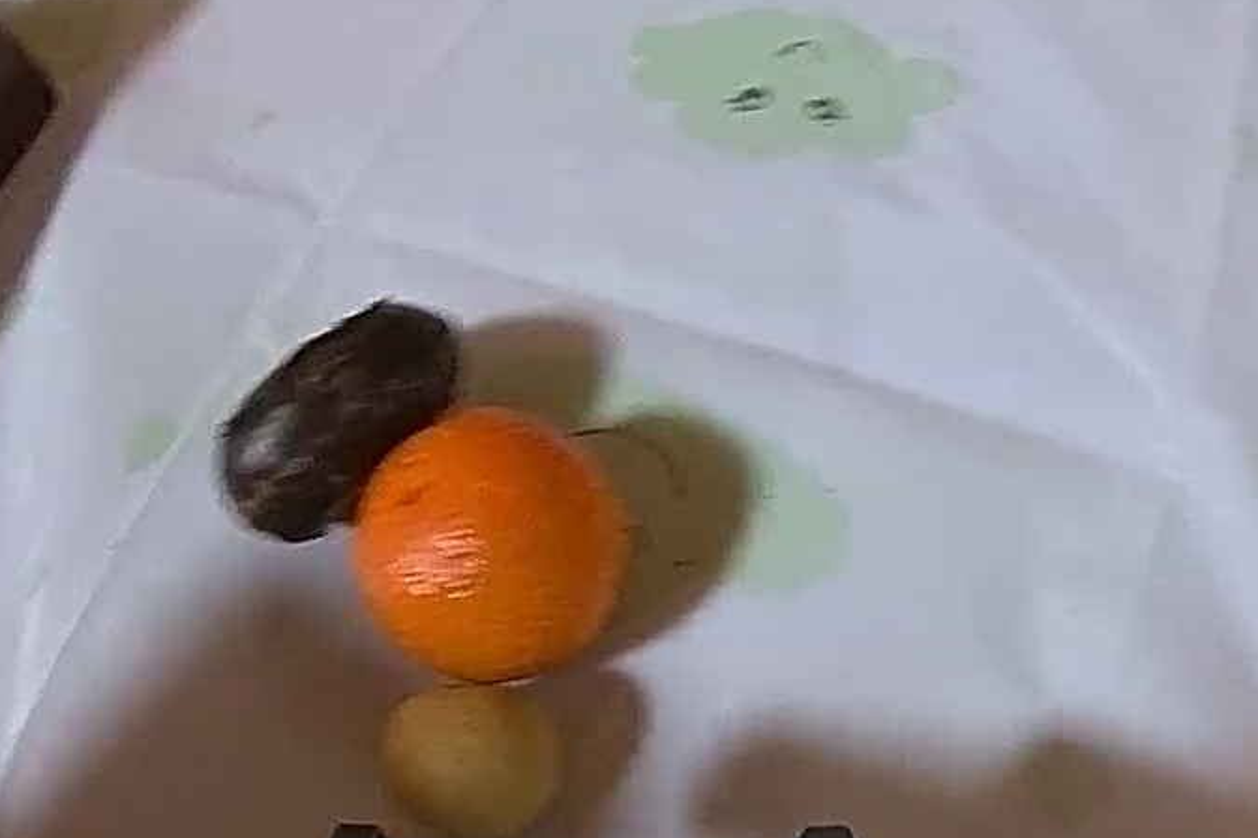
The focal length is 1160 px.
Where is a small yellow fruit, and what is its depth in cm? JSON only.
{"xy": [473, 758], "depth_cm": 15.8}
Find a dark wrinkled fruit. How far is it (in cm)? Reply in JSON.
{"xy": [368, 385], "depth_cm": 17.0}
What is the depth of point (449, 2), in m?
0.25
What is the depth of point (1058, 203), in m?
0.20
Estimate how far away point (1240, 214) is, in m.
0.19
